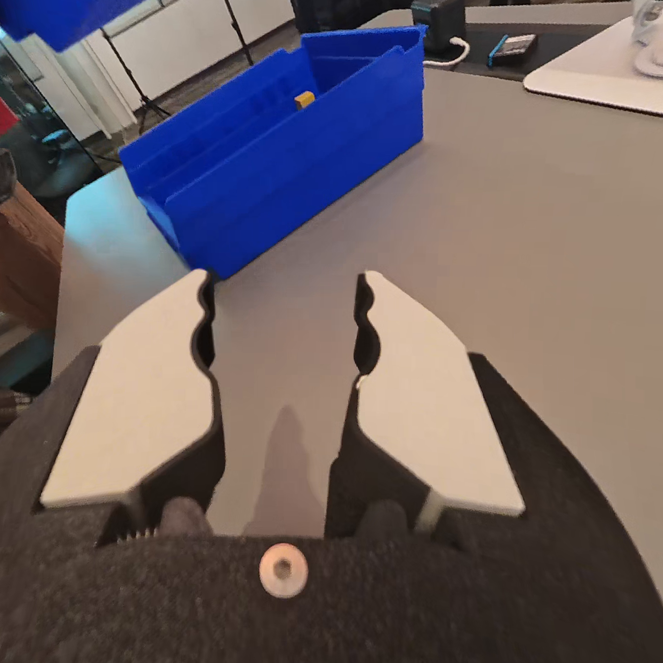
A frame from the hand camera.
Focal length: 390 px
How far away does the white mat at 595,80 sit from the point where this was shot in cm?
=> 37.8 centimetres
So how far away from us is the grey table at 549,291 in this picture in cm?
=> 25.9 centimetres
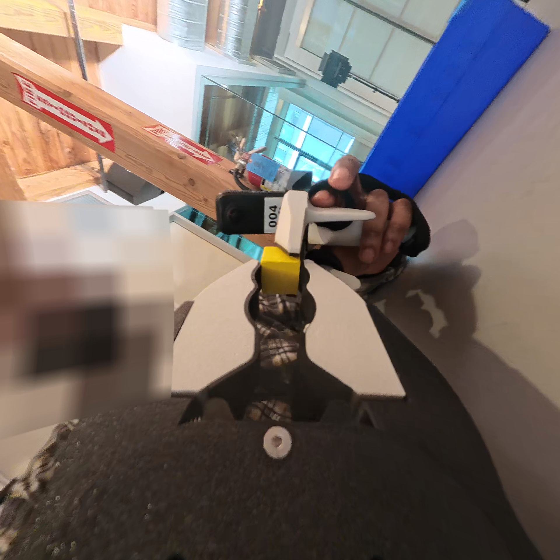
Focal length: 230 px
How far away does the red fire extinguisher at 260,176 sit from the point where this was shot in cm?
=> 78.7 centimetres
So how far away from us is the blue box wall at 448,100 in this picture in cm?
=> 31.7 centimetres
